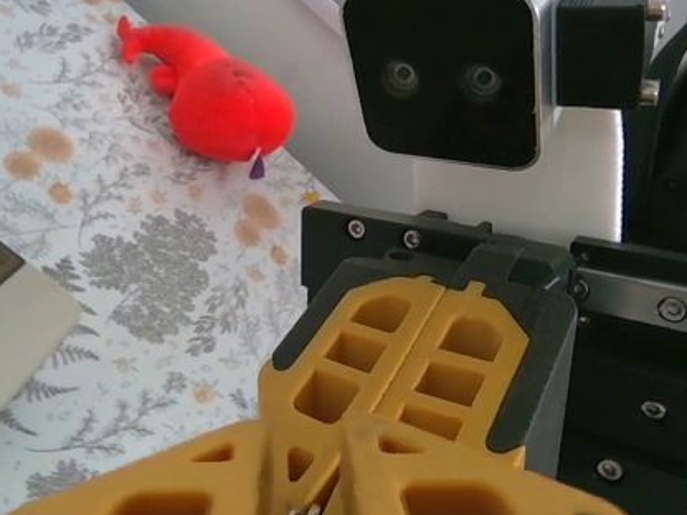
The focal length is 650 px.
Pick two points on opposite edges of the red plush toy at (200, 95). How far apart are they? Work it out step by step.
Real size ≈ 21.1 cm
Edge pixels: (120, 47), (283, 145)
Apparent size = √((283 - 120)² + (145 - 47)²) = 190 px
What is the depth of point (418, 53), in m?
0.136
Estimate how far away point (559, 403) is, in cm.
11.7
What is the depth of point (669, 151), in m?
0.190
